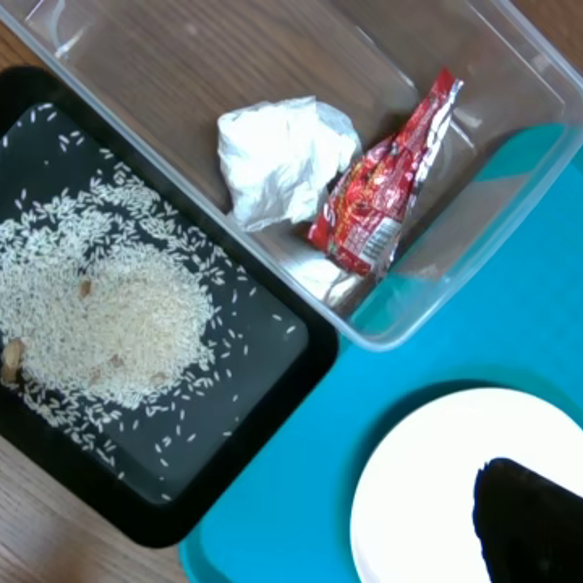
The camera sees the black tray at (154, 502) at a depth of 365 mm.
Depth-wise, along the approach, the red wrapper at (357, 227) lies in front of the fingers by 252 mm.
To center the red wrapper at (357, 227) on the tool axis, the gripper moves 83 mm right and 38 mm down.
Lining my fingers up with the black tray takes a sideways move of 50 mm left.
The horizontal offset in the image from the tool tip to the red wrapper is 83 mm right.
